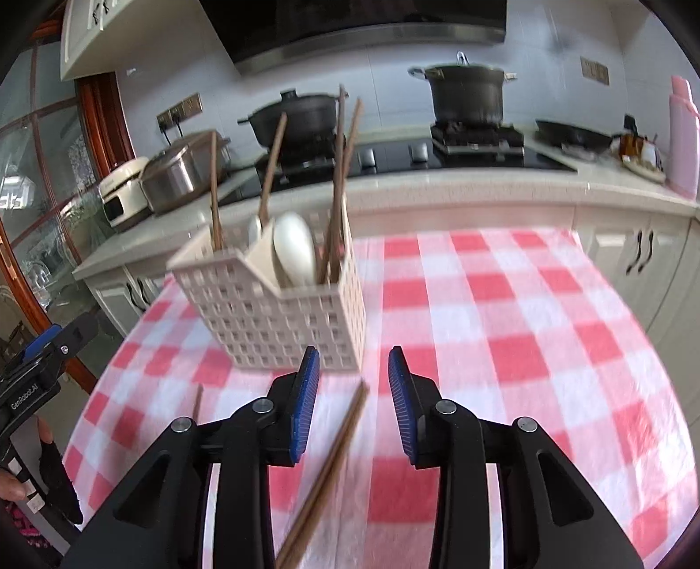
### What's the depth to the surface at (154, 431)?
0.221m

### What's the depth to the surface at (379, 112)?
0.824m

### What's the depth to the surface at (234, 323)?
0.229m

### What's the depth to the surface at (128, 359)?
0.330m

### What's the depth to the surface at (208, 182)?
0.745m

